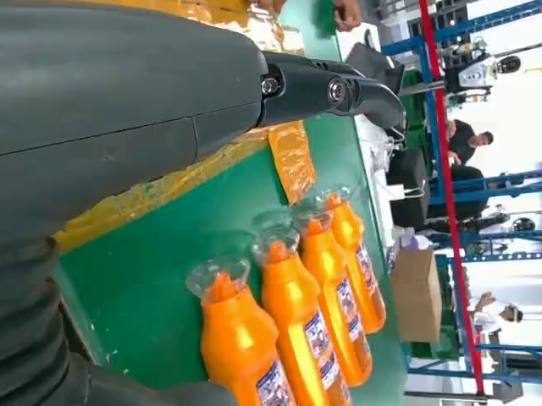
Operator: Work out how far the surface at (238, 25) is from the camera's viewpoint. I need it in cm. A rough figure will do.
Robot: About 49 centimetres.
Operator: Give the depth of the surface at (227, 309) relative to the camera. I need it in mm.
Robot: Maybe 352 millimetres.
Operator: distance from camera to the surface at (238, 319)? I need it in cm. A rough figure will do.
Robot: Around 35 centimetres.
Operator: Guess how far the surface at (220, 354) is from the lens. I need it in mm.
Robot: Estimated at 348 millimetres.
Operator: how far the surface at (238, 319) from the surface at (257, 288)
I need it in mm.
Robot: ~120 millimetres
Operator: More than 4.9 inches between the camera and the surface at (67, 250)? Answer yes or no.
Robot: yes
